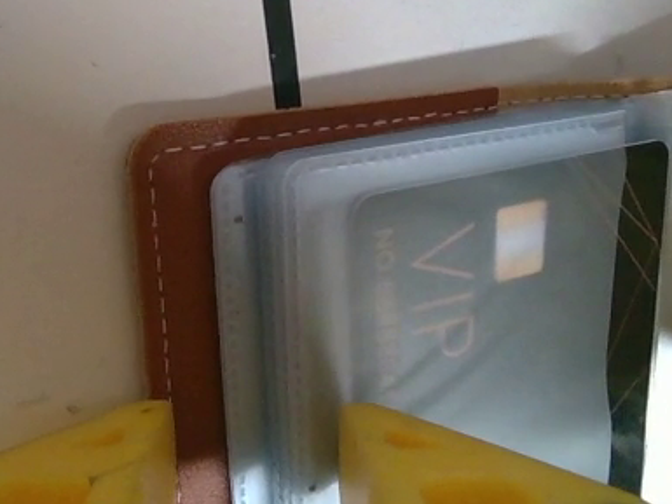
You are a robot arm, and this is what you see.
In the tool frame, the brown cover at (175, 163) is offset from the fingertips by 1.0 centimetres left, 3.8 centimetres up and 0.7 centimetres forward.
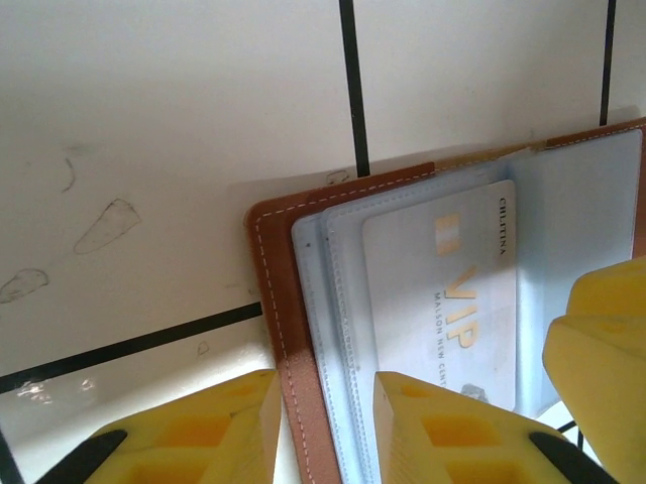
In the tool frame, the pale credit card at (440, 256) is offset from the fingertips by 3.2 centimetres right, 2.0 centimetres up and 3.0 centimetres forward.
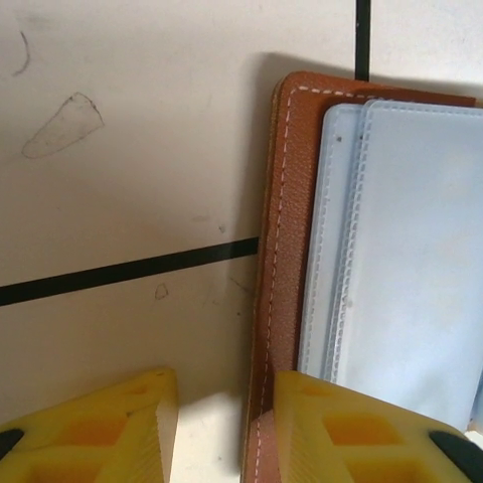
In the tool frame, the card holder at (426, 185) is offset from the fingertips by 4.6 centimetres right, 4.4 centimetres up and 1.8 centimetres forward.
